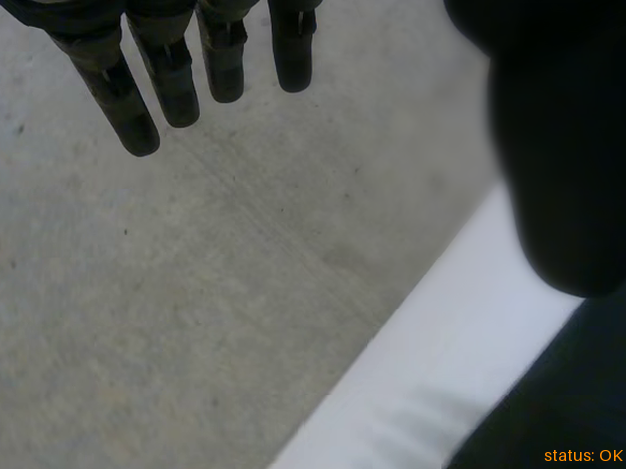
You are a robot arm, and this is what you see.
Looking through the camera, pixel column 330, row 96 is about 598 mm away.
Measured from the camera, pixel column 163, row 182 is 521 mm away.
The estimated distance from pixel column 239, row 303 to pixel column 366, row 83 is 361 mm.
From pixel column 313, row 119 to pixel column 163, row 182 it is 218 mm.
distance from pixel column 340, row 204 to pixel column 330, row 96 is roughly 157 mm
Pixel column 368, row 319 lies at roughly 557 mm from the camera.
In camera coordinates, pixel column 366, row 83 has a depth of 616 mm.
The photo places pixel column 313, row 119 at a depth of 585 mm.
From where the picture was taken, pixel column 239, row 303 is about 519 mm away.
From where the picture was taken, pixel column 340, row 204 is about 574 mm away.
